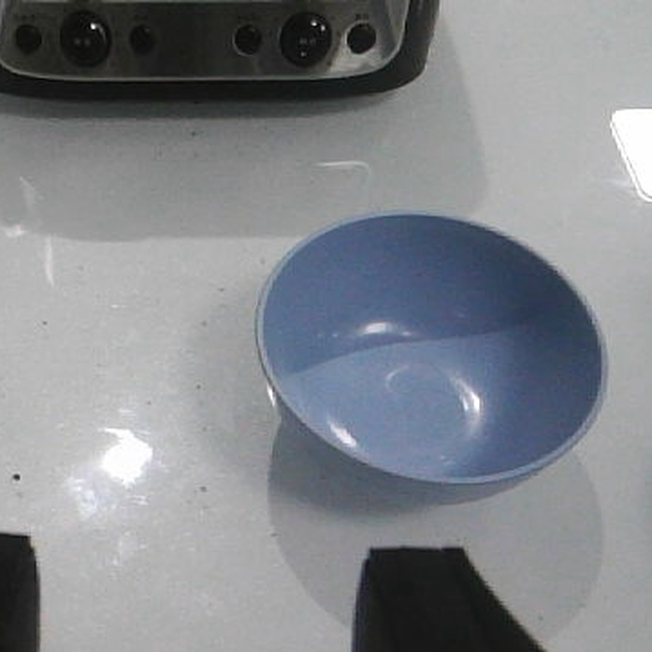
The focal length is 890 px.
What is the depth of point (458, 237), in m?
0.39
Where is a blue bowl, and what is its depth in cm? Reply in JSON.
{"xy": [427, 356], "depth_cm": 40.3}
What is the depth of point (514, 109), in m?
0.52
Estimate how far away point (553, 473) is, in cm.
37.8
